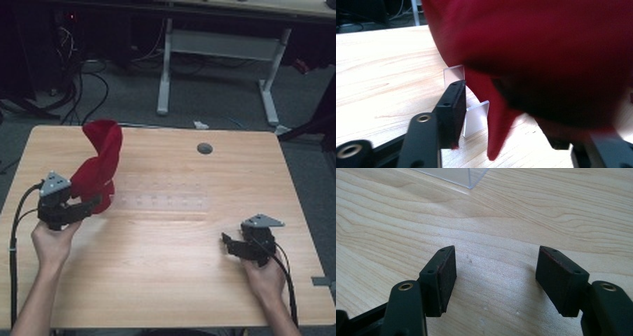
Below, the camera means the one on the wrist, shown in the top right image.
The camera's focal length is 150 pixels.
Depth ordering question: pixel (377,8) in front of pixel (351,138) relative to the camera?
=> no
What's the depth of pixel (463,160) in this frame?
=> 180 millimetres
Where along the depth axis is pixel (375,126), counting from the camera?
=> 191 millimetres
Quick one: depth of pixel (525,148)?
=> 201 millimetres
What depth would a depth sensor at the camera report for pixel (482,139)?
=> 201 millimetres
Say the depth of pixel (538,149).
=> 204 millimetres
